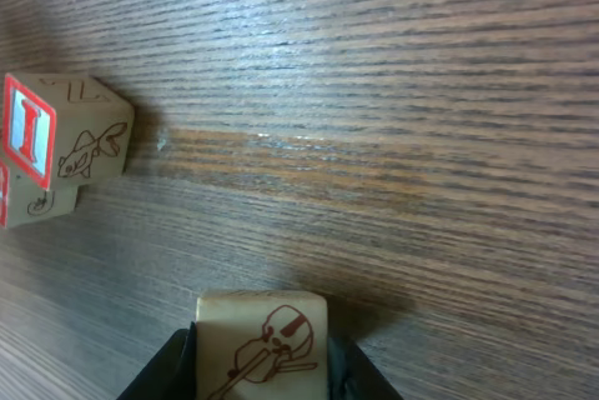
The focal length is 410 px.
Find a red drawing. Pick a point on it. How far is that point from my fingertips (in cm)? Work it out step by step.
Where the fingertips would meet: pixel (262, 350), depth ≈ 9.5 cm
Red drawing: pixel (74, 164), depth ≈ 13.5 cm
Forward = object depth − fingertip depth = 13.5 − 9.5 = 4.0 cm
Right of the fingertips ≈ -6.3 cm
Down from the fingertips ≈ -4.7 cm
Total distance = √(forward² + right² + down²) = √(4.0² + (-6.3)² + (-4.7)²) = 8.8 cm
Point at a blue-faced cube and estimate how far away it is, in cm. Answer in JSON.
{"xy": [8, 194], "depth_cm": 15.0}
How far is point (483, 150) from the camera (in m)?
0.087
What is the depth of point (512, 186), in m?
0.086
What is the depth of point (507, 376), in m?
0.096
